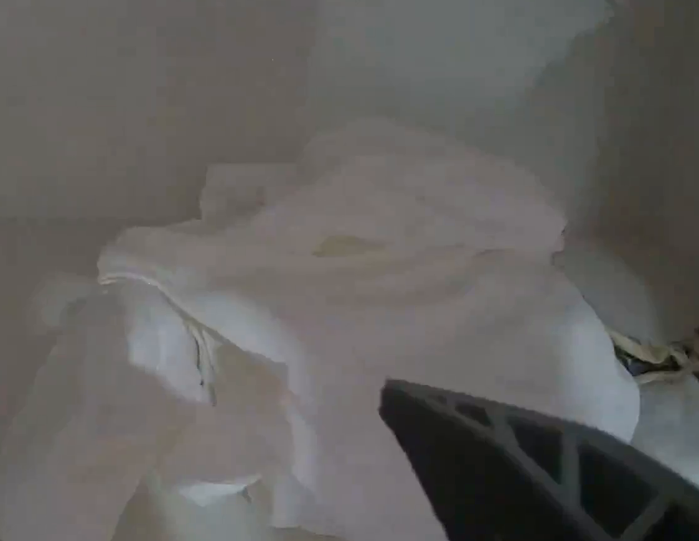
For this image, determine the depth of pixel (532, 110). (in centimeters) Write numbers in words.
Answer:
seventy-six centimetres
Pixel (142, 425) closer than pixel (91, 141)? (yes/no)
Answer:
yes
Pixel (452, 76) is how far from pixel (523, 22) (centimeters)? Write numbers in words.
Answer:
ten centimetres
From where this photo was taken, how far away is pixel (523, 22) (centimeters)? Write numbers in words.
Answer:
seventy-one centimetres
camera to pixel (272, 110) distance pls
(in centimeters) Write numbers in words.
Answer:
sixty-six centimetres
